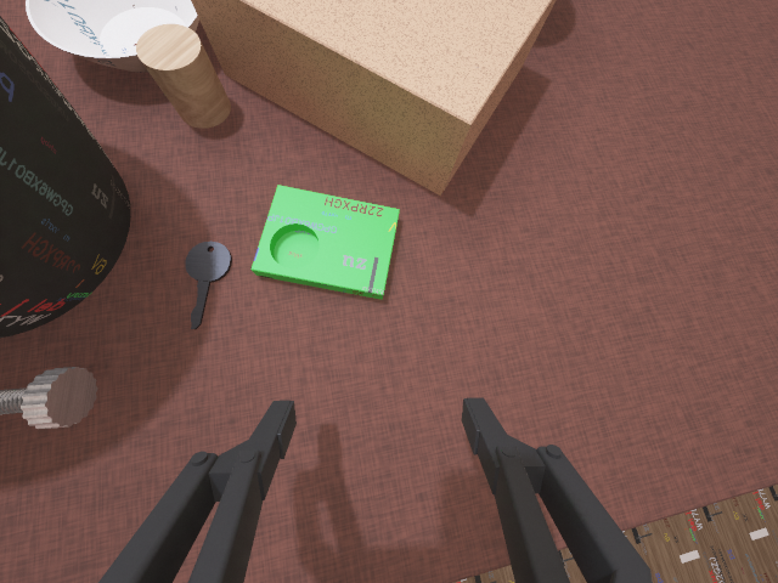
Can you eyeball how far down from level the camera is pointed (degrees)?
About 74 degrees
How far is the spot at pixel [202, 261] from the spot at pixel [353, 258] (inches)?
About 3.6 inches
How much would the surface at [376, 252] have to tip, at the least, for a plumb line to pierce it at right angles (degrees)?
About 0 degrees
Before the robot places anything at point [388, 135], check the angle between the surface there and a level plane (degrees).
About 90 degrees
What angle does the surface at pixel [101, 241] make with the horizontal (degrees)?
About 76 degrees
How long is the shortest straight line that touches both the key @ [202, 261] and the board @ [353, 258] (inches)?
About 0.7 inches
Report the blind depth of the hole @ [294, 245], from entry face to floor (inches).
About 0.4 inches
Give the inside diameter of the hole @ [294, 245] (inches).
About 1.2 inches
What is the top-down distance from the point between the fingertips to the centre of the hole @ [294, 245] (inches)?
About 4.1 inches
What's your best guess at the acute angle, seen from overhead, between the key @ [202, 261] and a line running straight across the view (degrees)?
About 77 degrees
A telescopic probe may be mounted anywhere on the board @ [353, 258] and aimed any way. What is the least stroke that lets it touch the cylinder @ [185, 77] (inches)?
About 2.8 inches
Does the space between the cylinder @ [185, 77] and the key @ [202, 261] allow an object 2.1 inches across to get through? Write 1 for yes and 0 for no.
1
